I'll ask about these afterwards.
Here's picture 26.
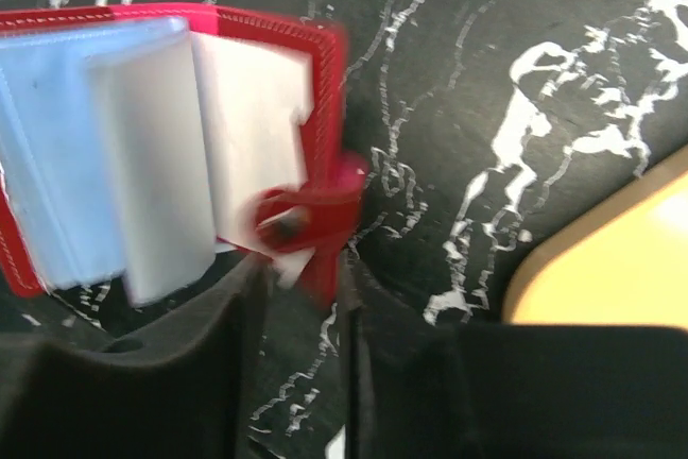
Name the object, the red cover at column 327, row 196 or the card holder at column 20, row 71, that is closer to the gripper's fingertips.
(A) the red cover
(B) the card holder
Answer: A
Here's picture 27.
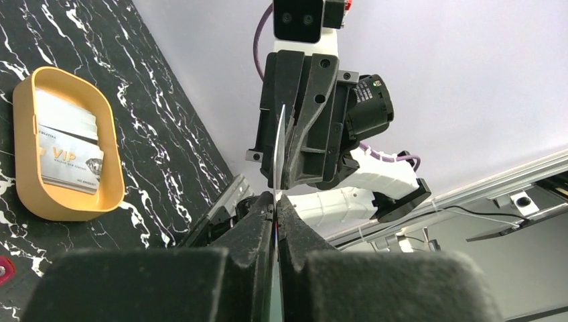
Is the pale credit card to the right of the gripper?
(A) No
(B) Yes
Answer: A
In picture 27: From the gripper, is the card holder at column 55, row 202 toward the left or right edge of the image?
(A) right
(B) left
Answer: B
